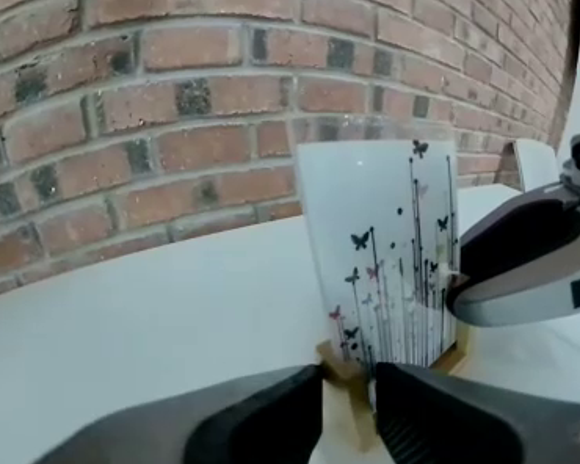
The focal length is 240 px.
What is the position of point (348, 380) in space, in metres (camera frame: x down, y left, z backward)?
(0.068, -0.024, -0.094)

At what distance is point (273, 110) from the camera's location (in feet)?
0.977

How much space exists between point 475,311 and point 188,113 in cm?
32.7

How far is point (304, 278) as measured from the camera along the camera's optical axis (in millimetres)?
234

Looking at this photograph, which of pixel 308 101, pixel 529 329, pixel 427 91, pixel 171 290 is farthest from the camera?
pixel 427 91

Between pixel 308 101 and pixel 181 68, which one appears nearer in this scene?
pixel 181 68

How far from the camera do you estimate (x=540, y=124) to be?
0.567 metres

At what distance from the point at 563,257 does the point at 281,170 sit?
321 millimetres

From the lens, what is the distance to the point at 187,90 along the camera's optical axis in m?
0.254

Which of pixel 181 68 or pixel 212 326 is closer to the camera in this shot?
pixel 212 326

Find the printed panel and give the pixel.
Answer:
[378,254]

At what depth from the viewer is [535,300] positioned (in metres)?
0.067

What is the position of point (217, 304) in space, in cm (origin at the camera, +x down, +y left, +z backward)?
(6.4, 6.7, -21.1)

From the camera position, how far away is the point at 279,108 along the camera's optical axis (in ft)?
0.983

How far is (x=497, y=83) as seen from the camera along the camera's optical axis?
40.5 centimetres

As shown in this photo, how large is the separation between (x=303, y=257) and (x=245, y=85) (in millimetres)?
218

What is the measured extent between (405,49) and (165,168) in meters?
0.394

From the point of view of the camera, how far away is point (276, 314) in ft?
0.639
